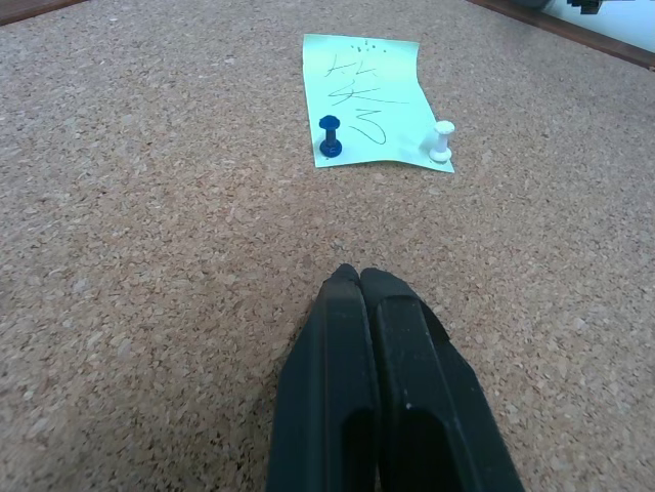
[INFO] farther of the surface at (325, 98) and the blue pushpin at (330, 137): surface at (325, 98)
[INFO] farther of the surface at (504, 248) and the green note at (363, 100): green note at (363, 100)
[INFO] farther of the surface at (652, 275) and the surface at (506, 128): surface at (506, 128)
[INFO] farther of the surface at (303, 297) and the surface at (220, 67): surface at (220, 67)
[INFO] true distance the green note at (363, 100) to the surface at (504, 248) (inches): 3
